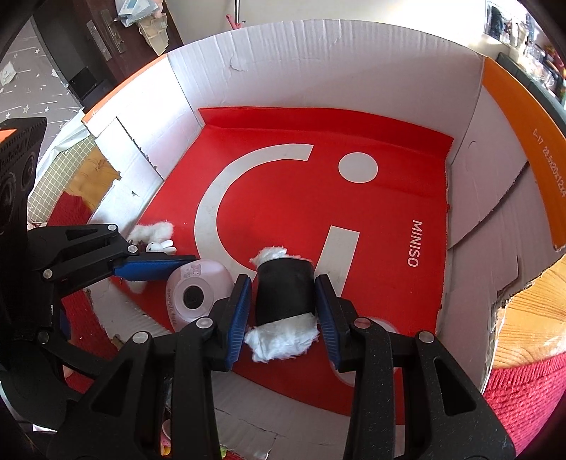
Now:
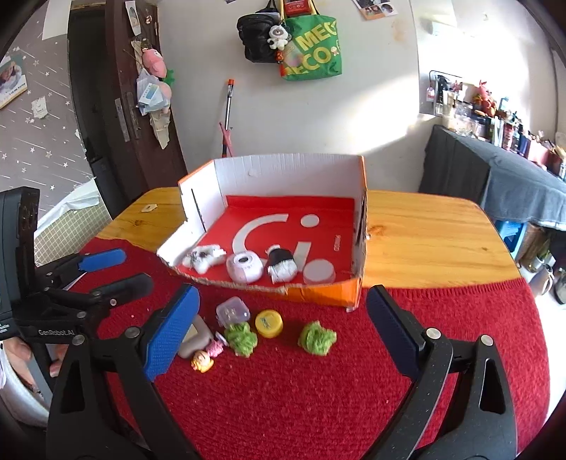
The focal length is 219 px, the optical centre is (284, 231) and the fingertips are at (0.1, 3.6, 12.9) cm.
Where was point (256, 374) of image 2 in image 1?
out of view
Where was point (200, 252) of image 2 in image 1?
[137, 240]
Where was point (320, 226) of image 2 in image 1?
[378, 185]
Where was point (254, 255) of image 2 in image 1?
[219, 280]
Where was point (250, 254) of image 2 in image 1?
[211, 278]
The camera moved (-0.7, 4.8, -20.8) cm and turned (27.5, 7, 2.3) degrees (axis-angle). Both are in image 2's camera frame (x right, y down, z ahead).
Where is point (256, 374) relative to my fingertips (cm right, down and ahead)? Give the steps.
Same point in image 1: out of view, so can't triangulate
Depth by eye ≈ 18.8 cm
Right of the camera ≈ -2.9 cm
Down from the camera ≈ 14.8 cm
Offset = (right, down, depth) - fingertips = (-2.9, 14.8, 18.8) - (0.1, 3.6, 12.9) = (-3.0, 11.2, 5.9) cm
Between the fingers? no
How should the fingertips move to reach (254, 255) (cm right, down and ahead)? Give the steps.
Same point in image 1: (219, 280)
Lens distortion: small
With the camera's turn undone = (219, 280) rotated by (-27.5, -7, -2.3) degrees = (169, 428)
Shift in y = 428 - 255 = 173 px
Pixels from centre = 428 - 231 = 197 px
Depth = (focal length · move down - pixels from centre · move ahead) / shift = (219 · 4.8 - 197 · (-20.8)) / 173 = (1051.2 - (-4097.6)) / 173 = 5148.8 / 173 = 29.8 cm
Right of the camera = (x - centre x) · depth / focal length = (254 - 284) · 29.8 / 219 = -4.1 cm
Down from the camera = (y - centre y) · depth / focal length = (255 - 231) · 29.8 / 219 = 3.3 cm
Offset = (right, down, depth) - fingertips = (-4.1, 3.3, 29.8) - (0.1, 3.6, 12.9) = (-4.2, -0.3, 16.9) cm
Between the fingers? no
